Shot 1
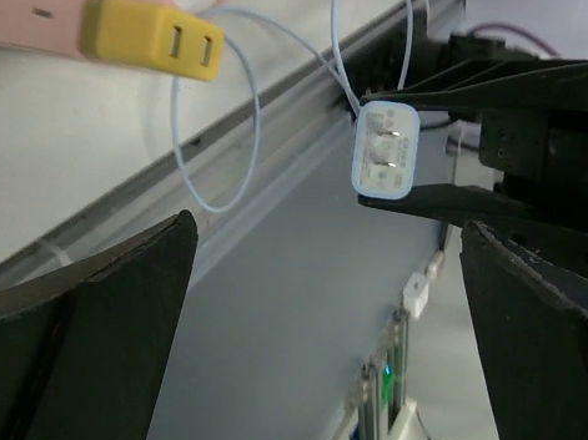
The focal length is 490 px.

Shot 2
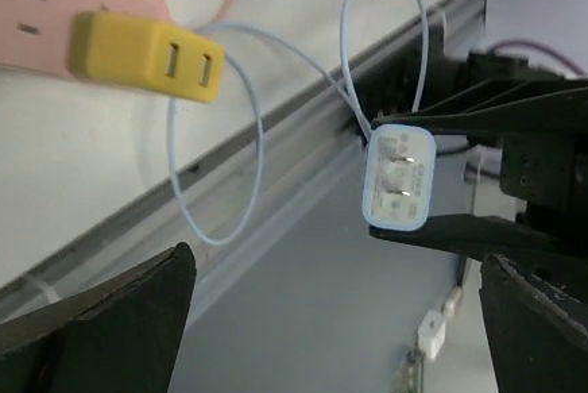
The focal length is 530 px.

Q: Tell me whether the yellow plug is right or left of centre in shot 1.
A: Left
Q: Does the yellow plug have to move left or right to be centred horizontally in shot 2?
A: Right
